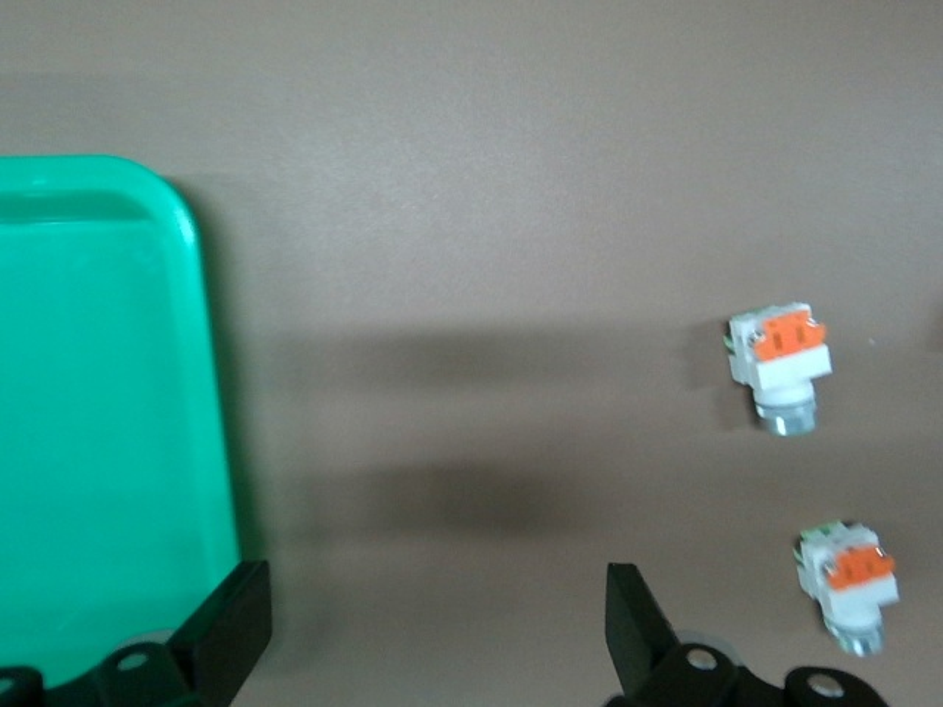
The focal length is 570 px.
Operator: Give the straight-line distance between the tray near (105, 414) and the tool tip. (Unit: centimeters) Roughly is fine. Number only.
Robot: 21
